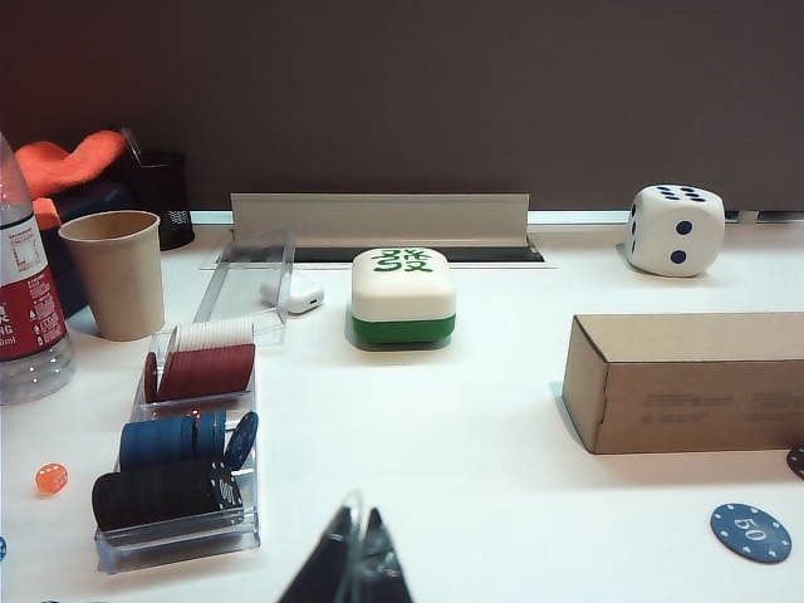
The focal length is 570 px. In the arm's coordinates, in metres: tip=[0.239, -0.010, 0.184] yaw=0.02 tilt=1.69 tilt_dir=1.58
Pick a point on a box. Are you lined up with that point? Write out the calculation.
Box: at (655, 382)
Going straight down, the gripper lands: below the image
Error right in the image ≈ 0.151 m
Error up in the image ≈ 0.224 m
Image right, in the arm's axes = (cos(yaw), sin(yaw)) = (cos(0.02), sin(0.02)) = (1.000, 0.020)
Image up, in the arm's axes = (-sin(yaw), cos(yaw)) = (-0.020, 1.000)
Move = error right · image right + error up · image up = 0.151 · (1.000, 0.020) + 0.224 · (-0.020, 1.000) = (0.147, 0.227) m
Goal = tip + move = (0.239, -0.010) + (0.147, 0.227) = (0.386, 0.217) m
Length of the move = √(0.147² + 0.227²) = 0.270 m
Lined up (within 0.02 m)? 0.270 ≥ 0.02, so no
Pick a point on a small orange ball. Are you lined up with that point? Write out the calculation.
Small orange ball: at (52, 476)
Going straight down, the gripper lands: below the image
Error right in the image ≈ -0.201 m
Error up in the image ≈ 0.193 m
Image right, in the arm's axes = (cos(yaw), sin(yaw)) = (cos(0.02), sin(0.02)) = (1.000, 0.020)
Image up, in the arm's axes = (-sin(yaw), cos(yaw)) = (-0.020, 1.000)
Move = error right · image right + error up · image up = -0.201 · (1.000, 0.020) + 0.193 · (-0.020, 1.000) = (-0.205, 0.189) m
Goal = tip + move = (0.239, -0.010) + (-0.205, 0.189) = (0.034, 0.179) m
Length of the move = √((-0.205)² + 0.189²) = 0.279 m
Lined up (within 0.02 m)? 0.279 ≥ 0.02, so no
